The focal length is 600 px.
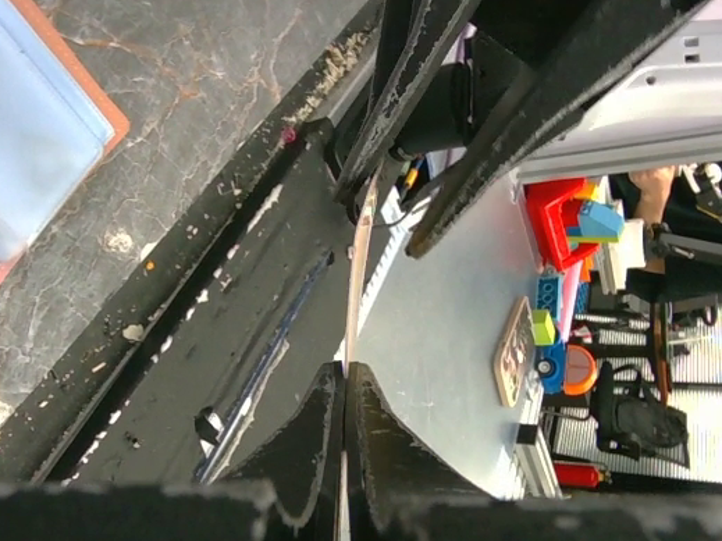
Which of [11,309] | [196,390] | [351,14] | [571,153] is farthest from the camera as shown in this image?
[571,153]

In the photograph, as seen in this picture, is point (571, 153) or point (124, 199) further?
point (571, 153)

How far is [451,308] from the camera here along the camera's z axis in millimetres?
590

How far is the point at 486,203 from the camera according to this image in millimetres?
696

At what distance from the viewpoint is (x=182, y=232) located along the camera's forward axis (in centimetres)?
29.7

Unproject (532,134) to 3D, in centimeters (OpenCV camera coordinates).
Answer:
(3.9, -3.1, 13.8)

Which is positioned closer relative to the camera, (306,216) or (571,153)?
(306,216)

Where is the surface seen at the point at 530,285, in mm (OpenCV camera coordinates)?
(237, 22, 849)

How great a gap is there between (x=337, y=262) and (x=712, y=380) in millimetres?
3930

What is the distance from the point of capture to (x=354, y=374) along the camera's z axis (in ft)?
0.420

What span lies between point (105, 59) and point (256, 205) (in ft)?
0.371

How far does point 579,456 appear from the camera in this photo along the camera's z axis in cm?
400.2

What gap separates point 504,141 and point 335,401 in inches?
2.80

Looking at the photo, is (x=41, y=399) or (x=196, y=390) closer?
(x=41, y=399)

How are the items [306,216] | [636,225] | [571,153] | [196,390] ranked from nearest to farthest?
1. [196,390]
2. [306,216]
3. [571,153]
4. [636,225]

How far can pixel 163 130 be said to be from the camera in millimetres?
287

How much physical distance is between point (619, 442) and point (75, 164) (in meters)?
4.143

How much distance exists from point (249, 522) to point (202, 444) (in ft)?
0.926

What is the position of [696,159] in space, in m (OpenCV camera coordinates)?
(0.385, -0.128, 0.700)

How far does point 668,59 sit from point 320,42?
0.729 ft

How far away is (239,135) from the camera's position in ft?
1.101

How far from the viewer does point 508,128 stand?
13.8 centimetres

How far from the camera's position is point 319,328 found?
387mm
